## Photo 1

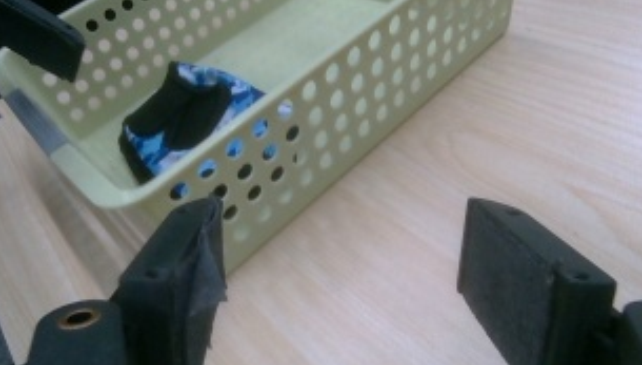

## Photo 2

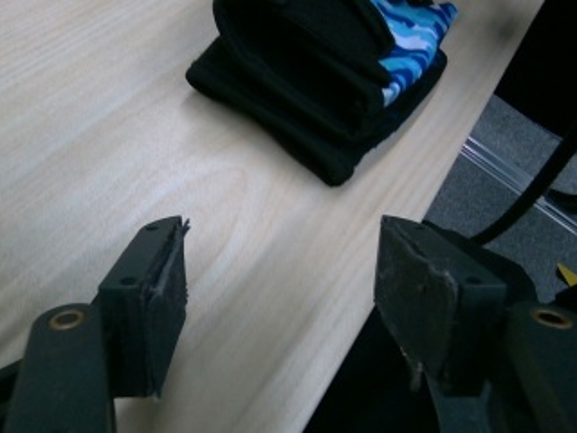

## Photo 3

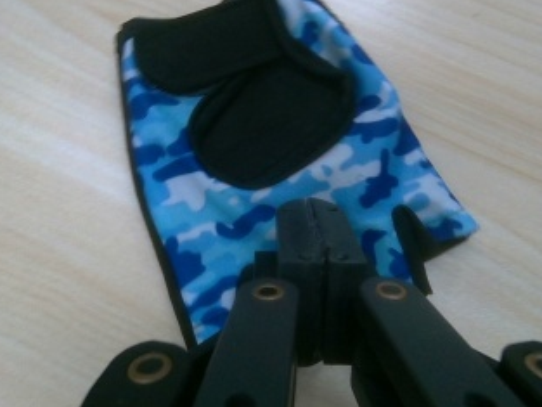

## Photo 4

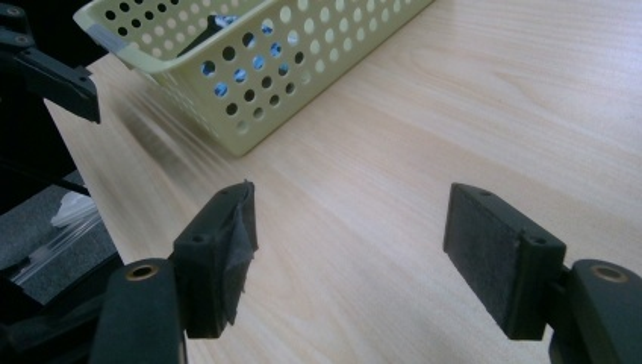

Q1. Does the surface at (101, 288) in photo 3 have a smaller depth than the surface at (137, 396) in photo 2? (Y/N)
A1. N

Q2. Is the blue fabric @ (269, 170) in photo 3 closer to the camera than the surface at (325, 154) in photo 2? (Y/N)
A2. Y

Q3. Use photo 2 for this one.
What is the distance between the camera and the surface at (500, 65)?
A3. roughly 9 inches

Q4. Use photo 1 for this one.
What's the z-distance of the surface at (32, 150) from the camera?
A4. roughly 14 inches

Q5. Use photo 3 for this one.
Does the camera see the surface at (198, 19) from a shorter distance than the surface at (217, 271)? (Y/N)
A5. N

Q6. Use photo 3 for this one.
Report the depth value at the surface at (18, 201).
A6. roughly 5 inches

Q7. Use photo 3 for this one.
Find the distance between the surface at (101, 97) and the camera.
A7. roughly 5 inches

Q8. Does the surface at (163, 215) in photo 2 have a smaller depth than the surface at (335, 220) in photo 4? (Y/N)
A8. Y

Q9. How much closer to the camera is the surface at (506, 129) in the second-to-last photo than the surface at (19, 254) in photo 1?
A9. 6 inches

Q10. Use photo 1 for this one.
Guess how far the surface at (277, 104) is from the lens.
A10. roughly 8 inches

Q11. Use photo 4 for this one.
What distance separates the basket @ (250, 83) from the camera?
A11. roughly 8 inches

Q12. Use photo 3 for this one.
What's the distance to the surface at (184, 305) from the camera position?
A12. roughly 4 inches

